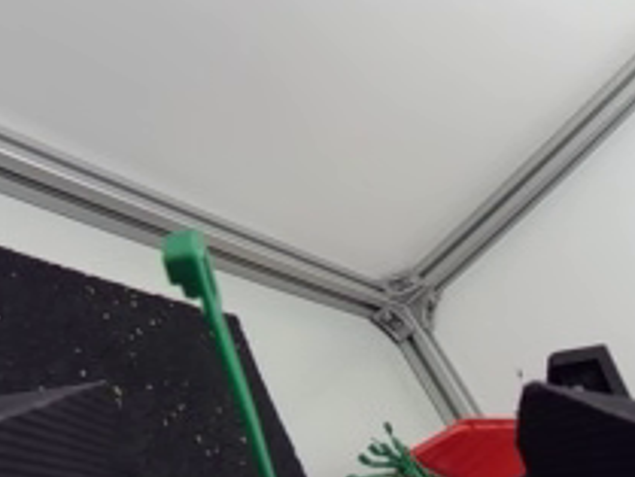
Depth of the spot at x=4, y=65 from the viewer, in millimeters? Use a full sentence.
From where the picture was taken, the spot at x=4, y=65 is about 510 mm away.
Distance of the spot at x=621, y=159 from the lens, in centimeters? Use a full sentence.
The depth of the spot at x=621, y=159 is 85.4 cm.
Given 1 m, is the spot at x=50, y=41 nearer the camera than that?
yes
